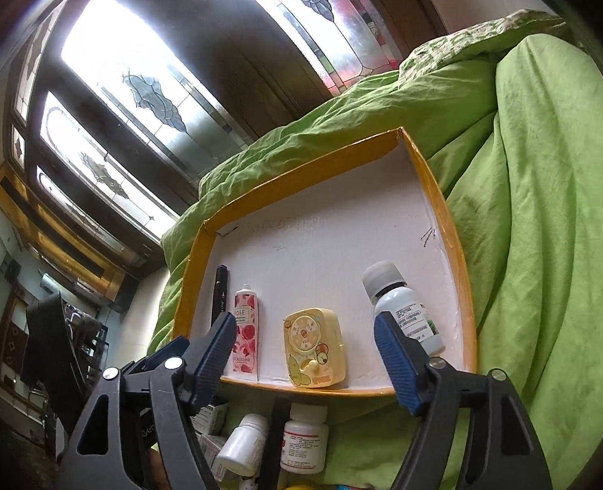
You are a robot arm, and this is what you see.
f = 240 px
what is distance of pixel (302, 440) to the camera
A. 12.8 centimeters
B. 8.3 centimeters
A.
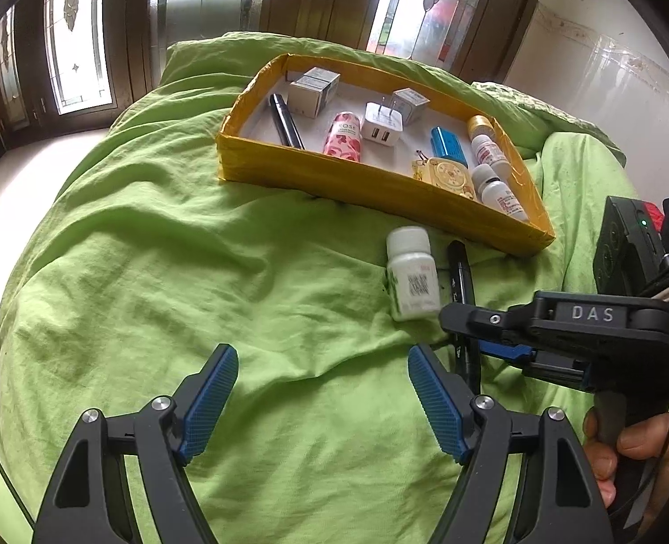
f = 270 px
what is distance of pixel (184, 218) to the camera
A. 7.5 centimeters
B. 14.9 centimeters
B.
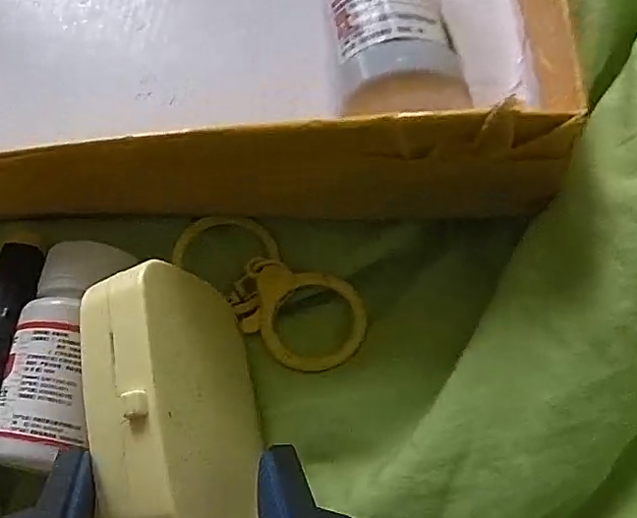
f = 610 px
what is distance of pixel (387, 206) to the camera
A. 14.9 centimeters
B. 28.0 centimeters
A.
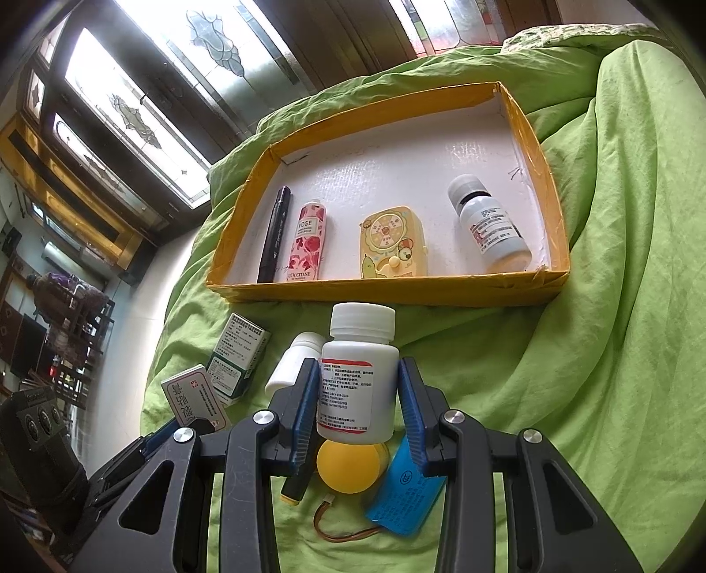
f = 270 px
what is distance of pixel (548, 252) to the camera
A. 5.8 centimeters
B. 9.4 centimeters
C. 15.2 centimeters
C.
